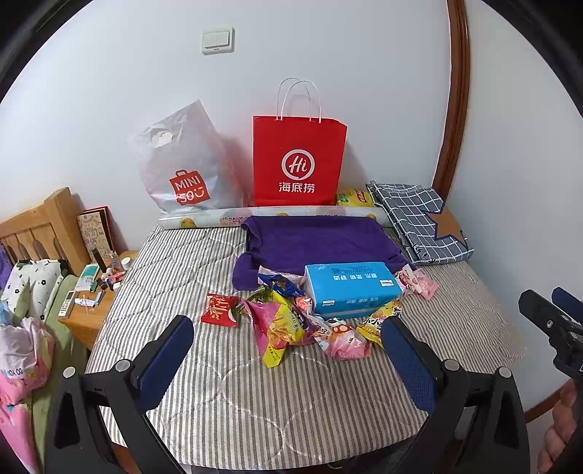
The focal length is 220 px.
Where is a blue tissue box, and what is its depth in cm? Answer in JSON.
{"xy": [343, 290], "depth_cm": 33.1}
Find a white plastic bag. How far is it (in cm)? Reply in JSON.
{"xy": [187, 173], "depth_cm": 47.8}
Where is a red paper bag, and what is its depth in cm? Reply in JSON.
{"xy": [298, 154], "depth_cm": 52.0}
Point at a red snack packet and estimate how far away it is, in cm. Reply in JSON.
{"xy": [219, 306], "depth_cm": 33.1}
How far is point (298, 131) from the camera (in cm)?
48.2
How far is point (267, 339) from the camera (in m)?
0.29
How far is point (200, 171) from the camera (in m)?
0.48
